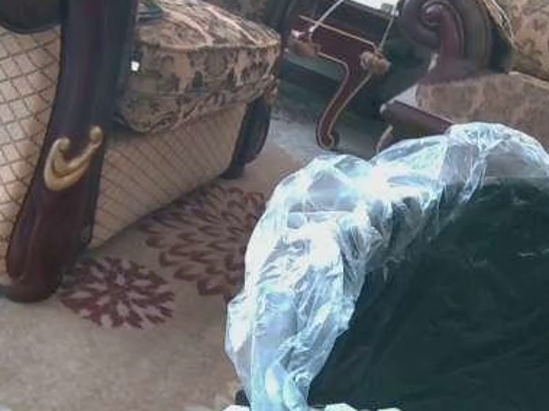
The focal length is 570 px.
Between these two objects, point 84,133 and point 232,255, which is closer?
point 84,133

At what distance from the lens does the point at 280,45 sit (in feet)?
4.38

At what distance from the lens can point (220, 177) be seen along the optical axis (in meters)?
1.62

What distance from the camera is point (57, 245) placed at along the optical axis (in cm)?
90.1

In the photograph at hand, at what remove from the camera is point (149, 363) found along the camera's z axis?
0.90 m

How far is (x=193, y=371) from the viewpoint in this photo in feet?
2.99

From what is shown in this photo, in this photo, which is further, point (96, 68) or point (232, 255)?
point (232, 255)

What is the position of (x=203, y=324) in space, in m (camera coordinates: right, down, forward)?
(-0.131, 0.220, 1.027)

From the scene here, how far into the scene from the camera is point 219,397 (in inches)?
34.37

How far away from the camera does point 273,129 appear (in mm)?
2182

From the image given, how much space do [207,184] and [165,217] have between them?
0.852 ft

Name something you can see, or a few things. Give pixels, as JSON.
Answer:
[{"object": "liner", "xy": [358, 245]}]

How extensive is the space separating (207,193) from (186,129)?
0.34 metres

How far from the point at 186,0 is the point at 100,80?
0.45m

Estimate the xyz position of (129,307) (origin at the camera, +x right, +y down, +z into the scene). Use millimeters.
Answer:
(-261, 184, 1001)

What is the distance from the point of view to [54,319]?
91.3 centimetres

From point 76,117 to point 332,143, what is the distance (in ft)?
4.75

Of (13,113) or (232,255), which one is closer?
(13,113)
